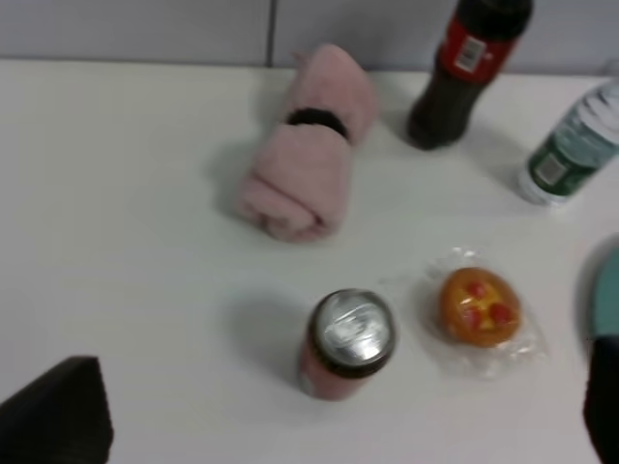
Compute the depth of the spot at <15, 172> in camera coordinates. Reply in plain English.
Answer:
I'd say 52.8cm.
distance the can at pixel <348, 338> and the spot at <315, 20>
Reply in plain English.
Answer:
~33.3cm
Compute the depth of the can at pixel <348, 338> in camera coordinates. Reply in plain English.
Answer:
39.0cm from the camera.
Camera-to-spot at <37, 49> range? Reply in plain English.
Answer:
Estimated at 57.6cm.
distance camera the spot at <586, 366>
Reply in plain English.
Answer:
53.3cm from the camera.
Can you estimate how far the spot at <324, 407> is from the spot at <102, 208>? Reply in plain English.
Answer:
About 26.1cm.
